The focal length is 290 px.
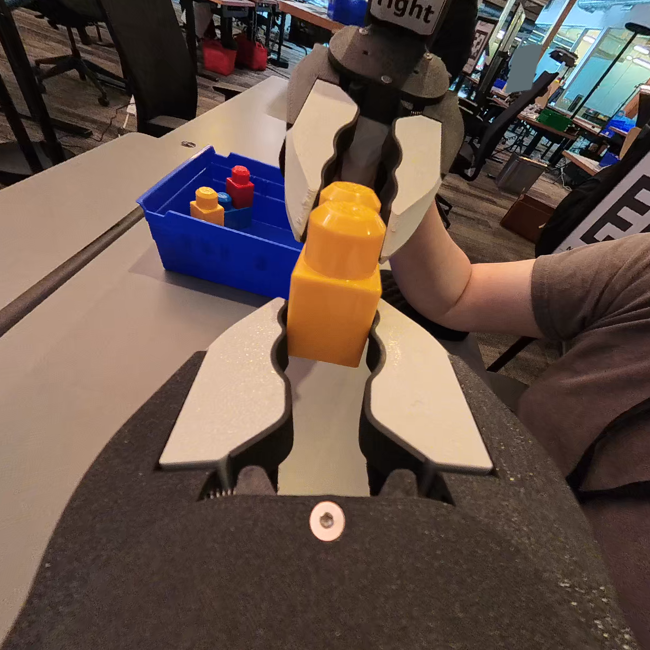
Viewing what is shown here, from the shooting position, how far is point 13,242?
36.6 centimetres

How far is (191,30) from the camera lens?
302.7 centimetres

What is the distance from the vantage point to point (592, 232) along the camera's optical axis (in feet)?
2.10

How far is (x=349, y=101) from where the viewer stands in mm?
148

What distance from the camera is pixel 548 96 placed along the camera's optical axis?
3.63 meters

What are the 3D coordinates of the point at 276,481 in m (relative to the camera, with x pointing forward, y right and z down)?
(0.270, -0.044, 0.144)

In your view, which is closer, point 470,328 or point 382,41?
point 382,41

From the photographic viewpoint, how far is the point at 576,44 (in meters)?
4.73

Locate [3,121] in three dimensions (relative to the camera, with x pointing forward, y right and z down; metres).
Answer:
(1.769, -1.956, -1.245)

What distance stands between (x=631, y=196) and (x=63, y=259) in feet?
3.27

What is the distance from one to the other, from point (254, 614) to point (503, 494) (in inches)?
1.93

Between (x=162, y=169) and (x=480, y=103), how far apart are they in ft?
6.00

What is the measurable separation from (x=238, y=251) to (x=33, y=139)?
2.35m

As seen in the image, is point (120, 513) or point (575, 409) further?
point (575, 409)

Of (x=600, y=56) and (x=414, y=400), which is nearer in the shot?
(x=414, y=400)

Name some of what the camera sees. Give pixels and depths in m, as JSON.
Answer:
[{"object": "yellow two-stud block", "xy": [334, 303], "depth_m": 0.102}]

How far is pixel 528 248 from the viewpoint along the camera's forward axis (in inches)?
104.65

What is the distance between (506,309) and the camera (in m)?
0.38
